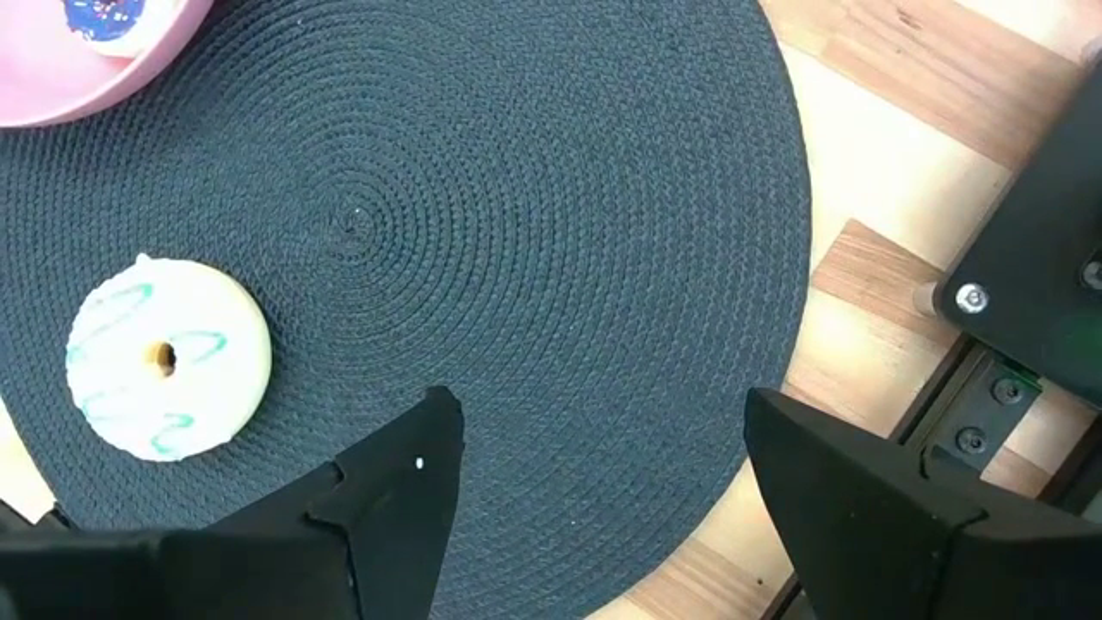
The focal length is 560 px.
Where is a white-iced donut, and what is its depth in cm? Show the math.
Pixel: (169, 345)
Edge pixels: (76, 317), (259, 401)
Size in the image = √((259 - 76)² + (401 - 317)²) = 201 px
Real size ≈ 8.2 cm
Depth = focal length × real size / size in the image = 560 × 8.2 / 201 = 22.8 cm
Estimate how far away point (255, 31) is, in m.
0.247
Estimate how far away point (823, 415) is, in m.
0.092
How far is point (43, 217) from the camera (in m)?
0.265
